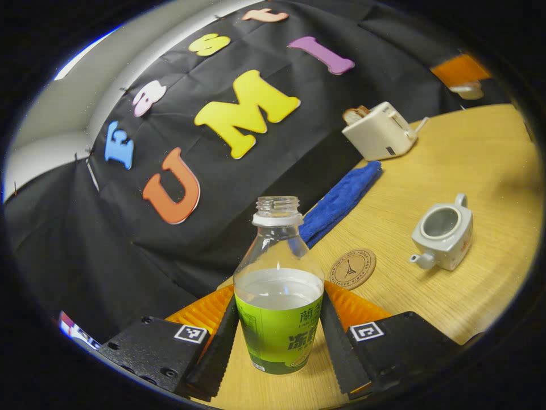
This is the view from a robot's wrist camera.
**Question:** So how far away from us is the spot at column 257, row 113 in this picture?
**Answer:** It's roughly 567 mm from the lens.

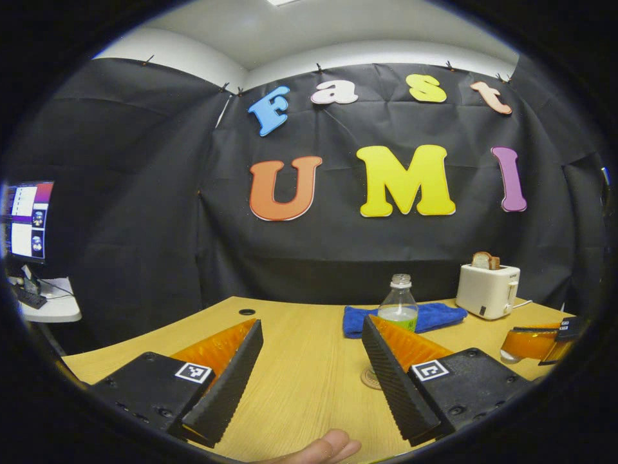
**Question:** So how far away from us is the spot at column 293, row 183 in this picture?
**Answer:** It's roughly 725 mm from the lens.

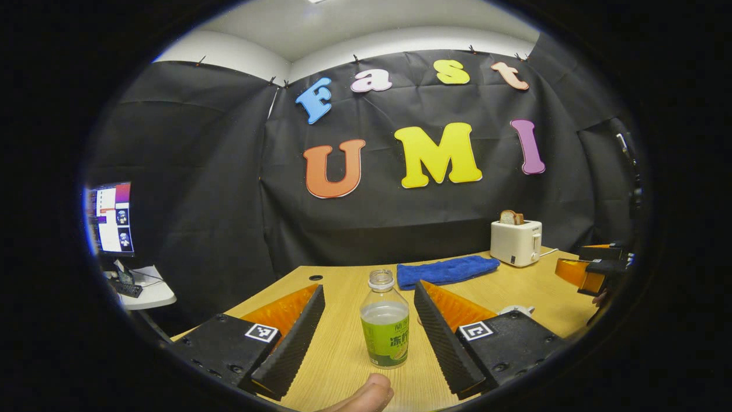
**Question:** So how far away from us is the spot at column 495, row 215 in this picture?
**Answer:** It's roughly 614 mm from the lens.

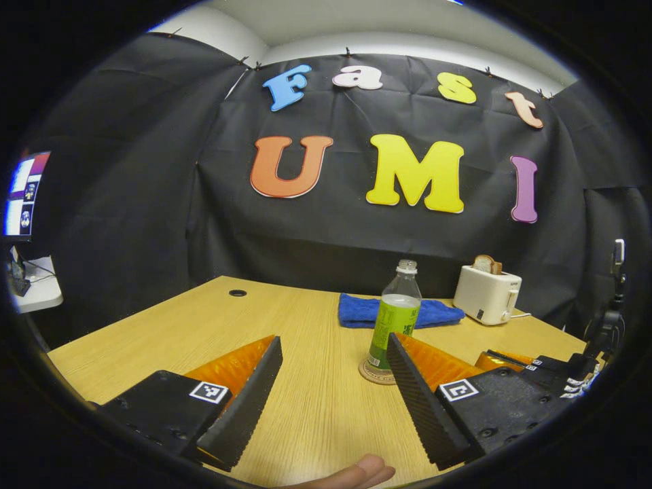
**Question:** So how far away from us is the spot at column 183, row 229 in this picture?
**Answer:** It's roughly 671 mm from the lens.

